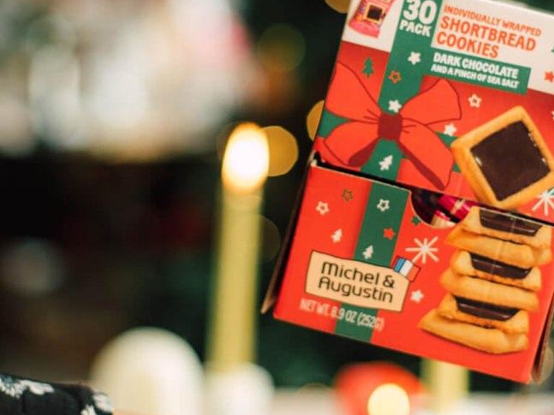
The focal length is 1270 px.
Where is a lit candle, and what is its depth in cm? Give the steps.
Location: (238, 248)
Edges: (226, 370), (248, 123)
Apparent span = sqrt((248 - 226)**2 + (370 - 123)**2) = 248 px
Real span ~ 16.8 cm
Depth = focal length * real span / apparent span = 1270 * 16.8 / 248 = 86.0 cm
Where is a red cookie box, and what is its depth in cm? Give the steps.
Location: (377, 291)
Edges: (294, 232), (541, 340)
Apparent span = sqrt((541 - 294)**2 + (340 - 232)**2) = 270 px
Real span ~ 13.7 cm
Depth = focal length * real span / apparent span = 1270 * 13.7 / 270 = 64.4 cm
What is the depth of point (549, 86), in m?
0.635
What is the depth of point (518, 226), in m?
0.640
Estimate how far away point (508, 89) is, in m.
0.635
